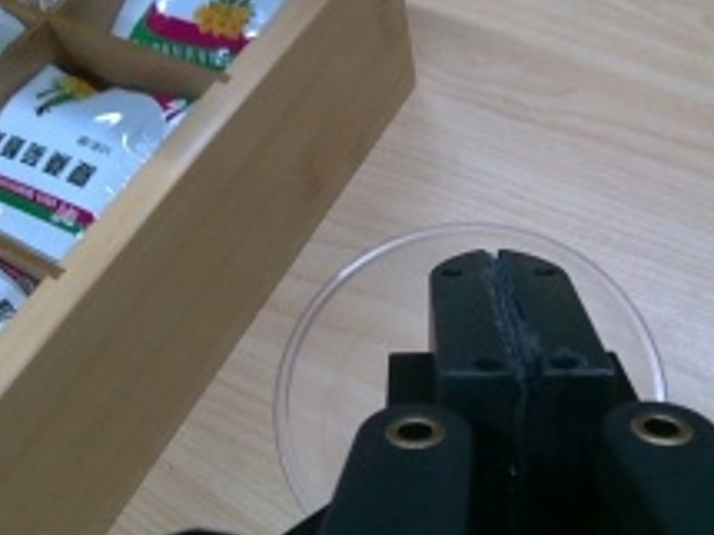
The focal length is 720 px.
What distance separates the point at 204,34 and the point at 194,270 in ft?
0.242

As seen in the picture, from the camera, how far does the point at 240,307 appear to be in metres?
0.239

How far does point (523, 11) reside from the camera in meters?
0.304

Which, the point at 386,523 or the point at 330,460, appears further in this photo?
the point at 330,460

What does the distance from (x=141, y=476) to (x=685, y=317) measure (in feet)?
0.581

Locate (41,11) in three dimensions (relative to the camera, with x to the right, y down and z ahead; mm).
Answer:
(-96, -79, 232)

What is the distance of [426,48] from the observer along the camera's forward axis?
0.991ft

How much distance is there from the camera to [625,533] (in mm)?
65

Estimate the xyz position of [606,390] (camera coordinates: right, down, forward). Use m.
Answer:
(0.028, 0.014, 0.078)

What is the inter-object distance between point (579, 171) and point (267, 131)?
4.56 inches

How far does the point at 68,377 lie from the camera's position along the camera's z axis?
182 mm

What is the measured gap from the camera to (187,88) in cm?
21.5

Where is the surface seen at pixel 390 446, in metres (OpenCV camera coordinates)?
(0.003, 0.017, 0.070)

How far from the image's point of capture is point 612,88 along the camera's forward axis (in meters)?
0.275

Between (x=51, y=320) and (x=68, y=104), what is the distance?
0.076 meters

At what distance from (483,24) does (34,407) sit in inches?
8.92

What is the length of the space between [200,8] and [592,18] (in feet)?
0.536

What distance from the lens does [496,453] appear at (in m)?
0.080

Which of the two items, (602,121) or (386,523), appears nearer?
(386,523)

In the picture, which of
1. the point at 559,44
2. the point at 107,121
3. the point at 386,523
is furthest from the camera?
the point at 559,44

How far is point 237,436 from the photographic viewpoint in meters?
0.231

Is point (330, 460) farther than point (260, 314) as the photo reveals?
No

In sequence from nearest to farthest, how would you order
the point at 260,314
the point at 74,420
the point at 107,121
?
the point at 74,420 < the point at 107,121 < the point at 260,314
